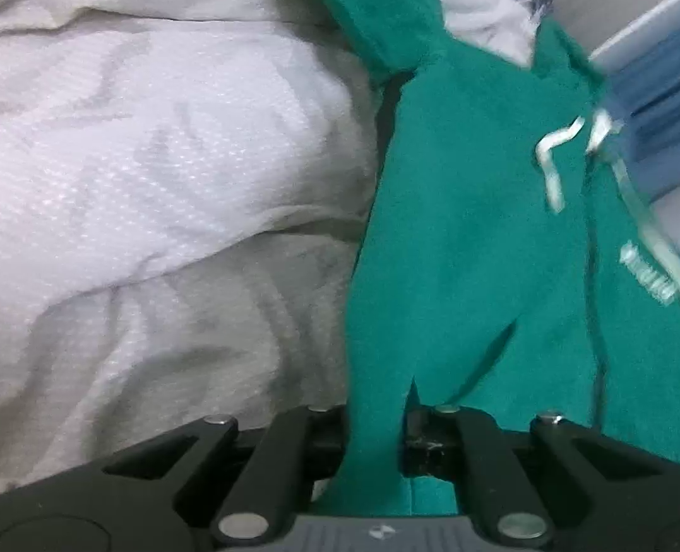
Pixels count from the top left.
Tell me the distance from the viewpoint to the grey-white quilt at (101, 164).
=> About 232 millimetres.
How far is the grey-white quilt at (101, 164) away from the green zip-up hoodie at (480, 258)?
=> About 264 millimetres.
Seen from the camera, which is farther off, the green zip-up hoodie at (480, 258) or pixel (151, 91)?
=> The green zip-up hoodie at (480, 258).
